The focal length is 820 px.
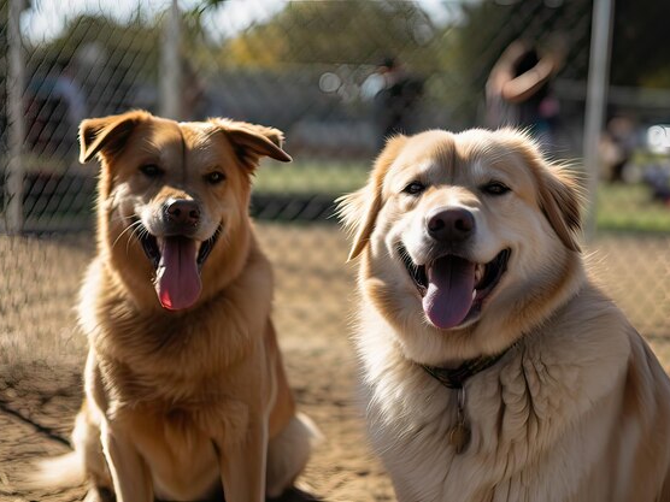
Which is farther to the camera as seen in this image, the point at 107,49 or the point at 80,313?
the point at 107,49

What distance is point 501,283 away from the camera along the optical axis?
8.20 ft

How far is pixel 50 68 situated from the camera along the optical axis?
188 inches

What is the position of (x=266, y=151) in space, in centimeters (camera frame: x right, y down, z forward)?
(-25, -37, 304)

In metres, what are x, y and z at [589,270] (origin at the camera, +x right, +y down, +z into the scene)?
(0.85, 0.06, 2.75)

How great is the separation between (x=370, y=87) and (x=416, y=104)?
62 cm

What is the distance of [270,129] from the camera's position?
3.21m

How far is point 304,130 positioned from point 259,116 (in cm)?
149

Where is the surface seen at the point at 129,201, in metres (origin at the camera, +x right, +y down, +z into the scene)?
(-0.74, -0.18, 2.96)

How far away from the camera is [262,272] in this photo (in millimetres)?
3198

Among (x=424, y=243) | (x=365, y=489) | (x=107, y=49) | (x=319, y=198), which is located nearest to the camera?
(x=424, y=243)

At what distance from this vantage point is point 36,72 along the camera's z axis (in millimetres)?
4544

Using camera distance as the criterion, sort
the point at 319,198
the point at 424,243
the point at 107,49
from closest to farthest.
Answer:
the point at 424,243, the point at 107,49, the point at 319,198

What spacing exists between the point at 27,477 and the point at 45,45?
248 cm

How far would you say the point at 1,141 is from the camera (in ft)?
13.4

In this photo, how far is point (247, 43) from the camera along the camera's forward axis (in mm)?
7463

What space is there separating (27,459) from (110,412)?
851 millimetres

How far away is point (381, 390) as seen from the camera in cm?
265

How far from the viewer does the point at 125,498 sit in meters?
2.77

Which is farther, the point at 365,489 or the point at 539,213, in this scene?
the point at 365,489

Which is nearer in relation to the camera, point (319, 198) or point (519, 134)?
point (519, 134)

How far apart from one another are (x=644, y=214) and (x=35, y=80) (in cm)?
1206

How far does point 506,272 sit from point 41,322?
333 cm
